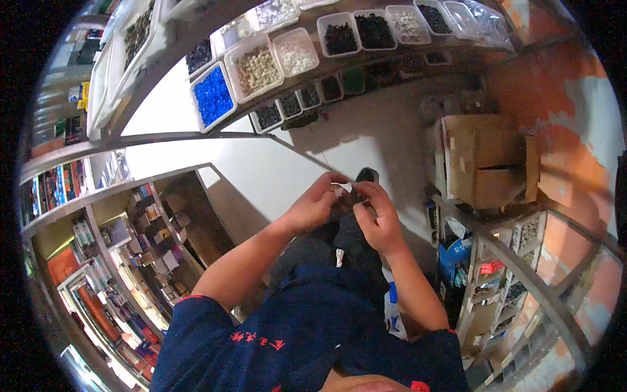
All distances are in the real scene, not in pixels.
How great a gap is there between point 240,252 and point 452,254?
1.13 meters

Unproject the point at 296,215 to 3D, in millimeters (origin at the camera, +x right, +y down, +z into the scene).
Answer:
(-53, 25, 358)

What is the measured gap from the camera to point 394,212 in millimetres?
367

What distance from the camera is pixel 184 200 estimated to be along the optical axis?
1.29 m

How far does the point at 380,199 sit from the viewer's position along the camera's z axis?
0.37 meters

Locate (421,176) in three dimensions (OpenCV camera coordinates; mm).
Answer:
(593, -159, 1138)

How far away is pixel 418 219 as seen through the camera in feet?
4.33

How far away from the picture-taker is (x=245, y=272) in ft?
1.07

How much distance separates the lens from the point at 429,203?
1.17 m

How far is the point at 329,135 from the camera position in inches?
50.67

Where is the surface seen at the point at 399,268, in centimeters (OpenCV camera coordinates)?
(14.7, 13.3, 36.6)

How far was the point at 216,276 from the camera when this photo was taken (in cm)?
31.0

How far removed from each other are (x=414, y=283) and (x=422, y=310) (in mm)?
62

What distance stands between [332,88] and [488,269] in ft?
3.77

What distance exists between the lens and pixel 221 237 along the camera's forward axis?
53.35 inches
